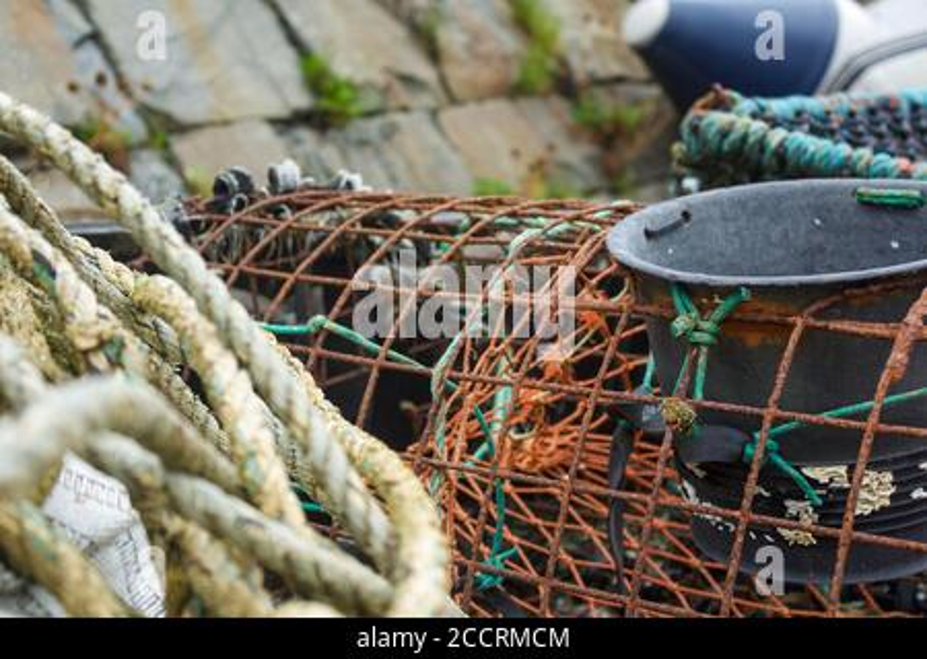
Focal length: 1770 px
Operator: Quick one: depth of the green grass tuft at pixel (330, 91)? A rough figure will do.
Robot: 2.9 metres
